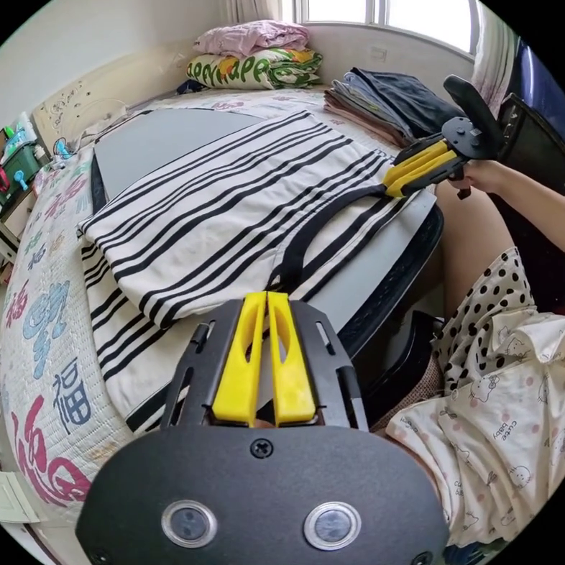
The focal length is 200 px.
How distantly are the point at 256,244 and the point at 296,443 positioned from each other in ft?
0.84

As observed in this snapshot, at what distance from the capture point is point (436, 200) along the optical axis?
36.7 cm

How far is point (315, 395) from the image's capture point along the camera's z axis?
0.07 meters

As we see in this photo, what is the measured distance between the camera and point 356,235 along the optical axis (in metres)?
0.29

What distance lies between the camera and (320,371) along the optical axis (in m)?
0.07

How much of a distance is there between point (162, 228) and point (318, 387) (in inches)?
13.00

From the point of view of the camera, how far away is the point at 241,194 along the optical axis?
337 millimetres

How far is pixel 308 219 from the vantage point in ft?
0.99

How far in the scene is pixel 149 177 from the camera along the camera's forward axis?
383mm

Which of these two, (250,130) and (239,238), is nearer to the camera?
(239,238)

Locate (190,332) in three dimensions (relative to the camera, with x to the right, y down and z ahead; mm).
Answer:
(-108, 58, 216)

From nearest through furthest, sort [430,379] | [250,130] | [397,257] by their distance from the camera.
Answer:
[397,257] → [430,379] → [250,130]

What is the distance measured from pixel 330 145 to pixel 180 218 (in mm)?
410

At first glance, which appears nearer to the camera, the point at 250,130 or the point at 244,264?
the point at 244,264

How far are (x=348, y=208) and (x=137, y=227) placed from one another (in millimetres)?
366

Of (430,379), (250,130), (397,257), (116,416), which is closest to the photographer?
(116,416)

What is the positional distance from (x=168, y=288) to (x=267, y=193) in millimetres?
231

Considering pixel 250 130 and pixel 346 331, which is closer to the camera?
pixel 346 331

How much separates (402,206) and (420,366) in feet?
1.18

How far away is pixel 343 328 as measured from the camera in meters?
0.23

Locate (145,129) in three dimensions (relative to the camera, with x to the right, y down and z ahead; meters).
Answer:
(-0.657, -0.775, 0.678)

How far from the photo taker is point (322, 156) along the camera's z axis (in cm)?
41.5

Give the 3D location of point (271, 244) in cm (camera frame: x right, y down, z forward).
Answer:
(-1.5, -5.3, 27.9)
